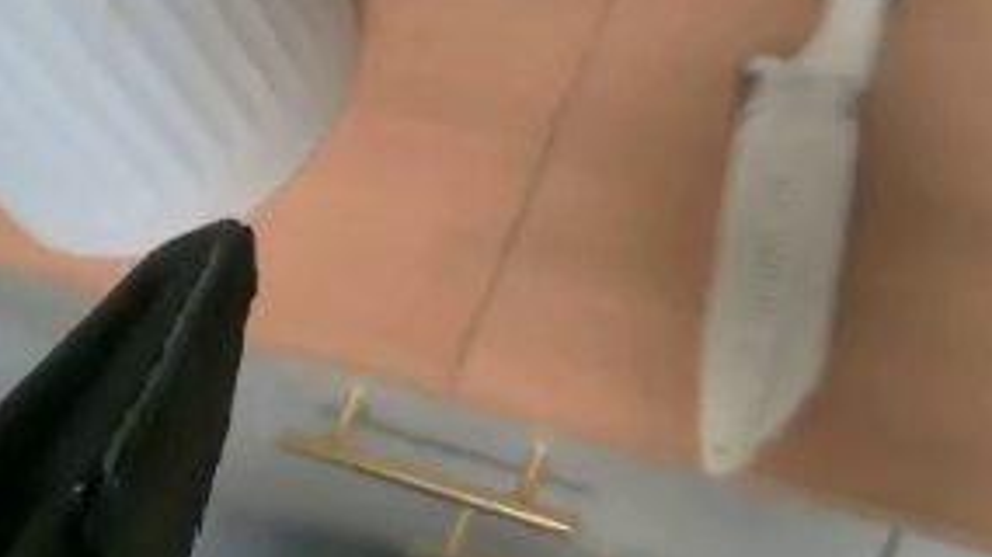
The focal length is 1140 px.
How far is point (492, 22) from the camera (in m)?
0.440
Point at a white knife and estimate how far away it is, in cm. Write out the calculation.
Location: (791, 172)
Edge pixels: (734, 137), (854, 161)
Apparent span = √((854 - 734)² + (161 - 137)²) = 122 px
True span ≈ 4.2 cm
Depth = focal length · true span / apparent span = 1140 · 4.2 / 122 = 39.2 cm
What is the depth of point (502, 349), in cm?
38.2
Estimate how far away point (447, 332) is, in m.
0.388
